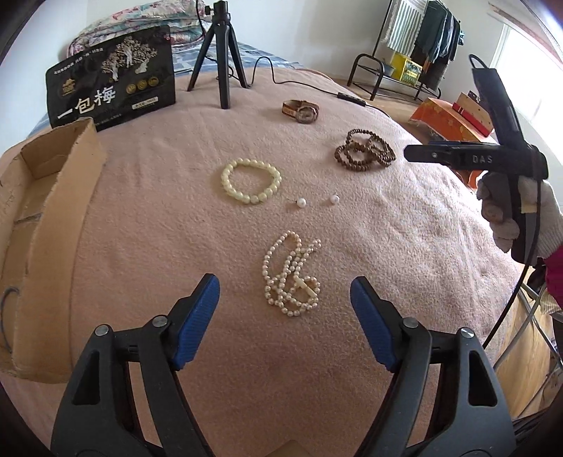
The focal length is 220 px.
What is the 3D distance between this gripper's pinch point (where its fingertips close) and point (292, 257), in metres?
0.038

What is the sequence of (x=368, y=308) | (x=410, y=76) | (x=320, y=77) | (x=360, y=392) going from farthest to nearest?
1. (x=410, y=76)
2. (x=320, y=77)
3. (x=360, y=392)
4. (x=368, y=308)

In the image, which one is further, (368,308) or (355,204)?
(355,204)

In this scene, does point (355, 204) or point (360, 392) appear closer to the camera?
point (360, 392)

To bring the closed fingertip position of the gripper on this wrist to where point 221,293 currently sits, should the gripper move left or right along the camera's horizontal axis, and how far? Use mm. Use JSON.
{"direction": "left", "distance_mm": 42}

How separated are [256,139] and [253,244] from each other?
15.0cm

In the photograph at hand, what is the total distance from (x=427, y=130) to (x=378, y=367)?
1.799 meters

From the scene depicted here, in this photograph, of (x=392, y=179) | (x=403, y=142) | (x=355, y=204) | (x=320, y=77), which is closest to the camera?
(x=355, y=204)

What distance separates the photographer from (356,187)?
0.232 m

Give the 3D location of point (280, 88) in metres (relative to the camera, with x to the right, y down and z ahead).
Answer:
(-0.004, -0.289, 0.405)

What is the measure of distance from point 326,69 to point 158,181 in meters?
2.126

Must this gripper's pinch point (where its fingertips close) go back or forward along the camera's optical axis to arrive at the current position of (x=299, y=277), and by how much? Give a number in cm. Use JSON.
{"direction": "forward", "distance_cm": 2.8}

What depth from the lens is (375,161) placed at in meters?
0.277

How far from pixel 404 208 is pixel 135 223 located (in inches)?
11.07

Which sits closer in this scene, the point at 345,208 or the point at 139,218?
the point at 139,218

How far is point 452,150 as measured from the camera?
5.58 inches

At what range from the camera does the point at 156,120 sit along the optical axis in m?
0.264

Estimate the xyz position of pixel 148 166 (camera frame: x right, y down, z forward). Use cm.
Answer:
(-14.8, -6.2, 20.1)

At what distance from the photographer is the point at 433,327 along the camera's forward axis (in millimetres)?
143

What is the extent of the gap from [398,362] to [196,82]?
1.730 feet

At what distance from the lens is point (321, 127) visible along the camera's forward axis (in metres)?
0.307

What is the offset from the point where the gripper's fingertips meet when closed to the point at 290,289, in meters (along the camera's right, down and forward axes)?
(0.006, 0.013, 0.020)

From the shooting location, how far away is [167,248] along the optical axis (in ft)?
0.495

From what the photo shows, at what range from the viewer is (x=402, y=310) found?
151 mm

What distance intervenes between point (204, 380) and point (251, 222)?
127mm

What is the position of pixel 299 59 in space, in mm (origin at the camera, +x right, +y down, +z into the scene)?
(146, -1411, 1504)

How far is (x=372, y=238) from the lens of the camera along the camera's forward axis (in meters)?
0.193
